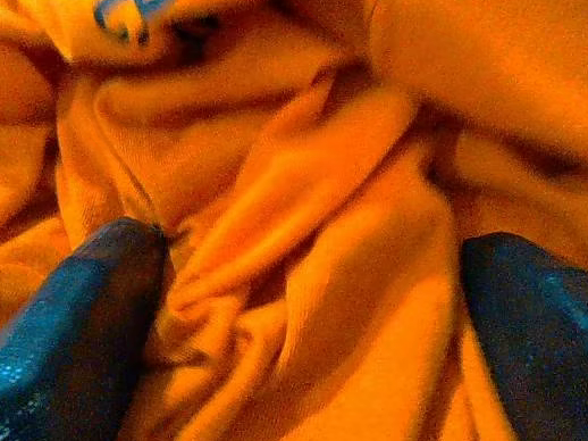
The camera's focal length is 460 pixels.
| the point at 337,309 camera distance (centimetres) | 8.1 |
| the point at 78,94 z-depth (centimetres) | 10.0 |
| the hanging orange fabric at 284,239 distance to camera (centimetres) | 8.3 |
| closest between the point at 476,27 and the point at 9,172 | point at 476,27 |
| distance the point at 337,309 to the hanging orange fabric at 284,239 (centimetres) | 1.5 |
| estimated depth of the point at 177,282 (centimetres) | 7.9 |
